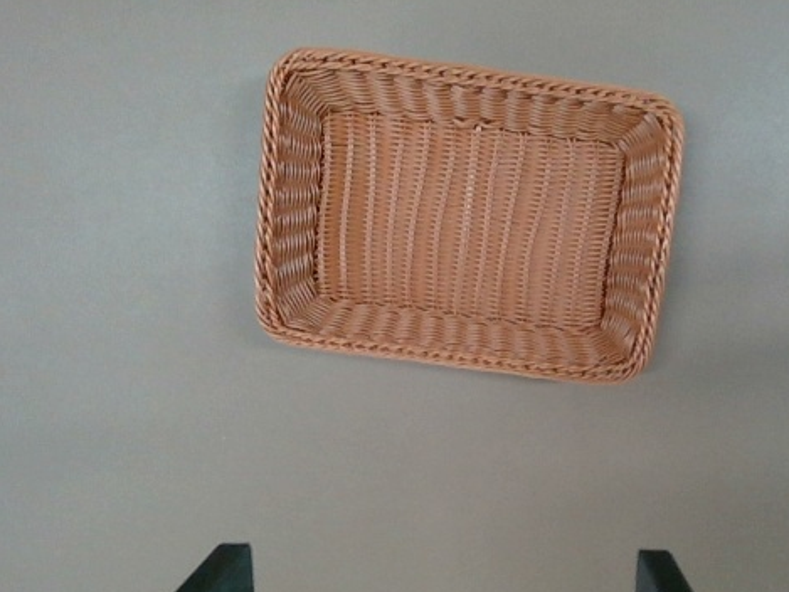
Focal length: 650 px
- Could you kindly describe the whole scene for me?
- A rectangular, woven brown basket sits slightly tilted on a plain grey surface, with nothing inside it. Two dark tips, likely the gripper's fingers, poke into view along the bottom edge. The rest of the surface is bare.
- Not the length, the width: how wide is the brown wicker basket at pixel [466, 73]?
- 245 millimeters.
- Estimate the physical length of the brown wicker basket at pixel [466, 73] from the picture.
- 345 millimeters.
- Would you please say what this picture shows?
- The picture shows an empty, rectangular brown wicker basket on a plain grey surface, seen from above.
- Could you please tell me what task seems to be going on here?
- The gripper seems to be positioned over a surface with an empty basket, but no clear task is under way yet.
